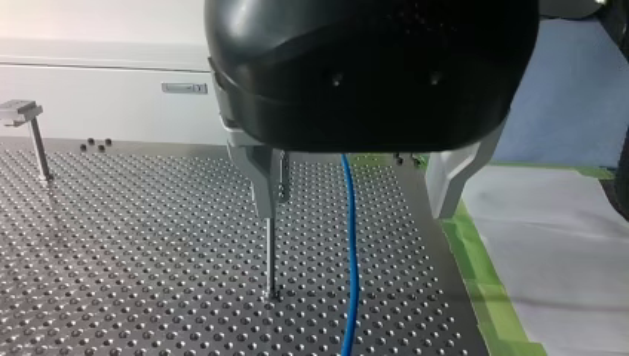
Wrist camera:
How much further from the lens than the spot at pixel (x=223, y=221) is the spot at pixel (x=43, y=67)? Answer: 0.598 metres
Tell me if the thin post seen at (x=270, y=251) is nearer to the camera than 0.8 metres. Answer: yes
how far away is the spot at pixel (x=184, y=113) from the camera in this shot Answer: 1.213 metres
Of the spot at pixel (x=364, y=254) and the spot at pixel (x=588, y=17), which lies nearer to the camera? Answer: the spot at pixel (x=364, y=254)
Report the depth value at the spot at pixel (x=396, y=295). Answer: 0.450 metres
